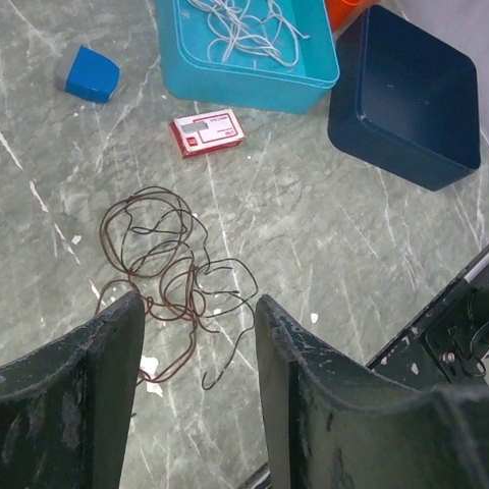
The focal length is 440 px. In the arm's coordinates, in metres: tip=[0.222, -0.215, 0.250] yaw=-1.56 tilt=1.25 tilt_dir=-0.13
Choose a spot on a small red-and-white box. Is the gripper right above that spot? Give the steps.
Small red-and-white box: at (207, 132)
Spot straight below the gripper: (95, 356)
Offset right in the image ~ 0.085 m
Offset up in the image ~ 0.221 m
Image right, in the arm's axes = (cos(yaw), sin(yaw)) = (cos(-1.56), sin(-1.56)) = (0.011, -1.000)
Image up, in the arm's axes = (-sin(yaw), cos(yaw)) = (1.000, 0.011)
Move = offset right * image right + offset up * image up = 0.085 * (0.011, -1.000) + 0.221 * (1.000, 0.011) = (0.222, -0.083) m
New position = tip + move = (0.222, -0.215) + (0.222, -0.083) = (0.444, -0.298) m
Distance to move = sqrt(0.222**2 + (-0.083)**2) = 0.237 m
Lined up (within 0.02 m)? 0.237 >= 0.02, so no
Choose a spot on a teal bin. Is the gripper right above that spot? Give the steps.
Teal bin: at (246, 82)
Spot straight below the gripper: (95, 356)
Offset right in the image ~ 0.116 m
Offset up in the image ~ 0.273 m
Image right, in the arm's axes = (cos(yaw), sin(yaw)) = (cos(-1.56), sin(-1.56)) = (0.011, -1.000)
Image up, in the arm's axes = (-sin(yaw), cos(yaw)) = (1.000, 0.011)
Move = offset right * image right + offset up * image up = 0.116 * (0.011, -1.000) + 0.273 * (1.000, 0.011) = (0.274, -0.113) m
New position = tip + move = (0.222, -0.215) + (0.274, -0.113) = (0.496, -0.328) m
Distance to move = sqrt(0.274**2 + (-0.113)**2) = 0.296 m
Lined up (within 0.02 m)? 0.296 >= 0.02, so no
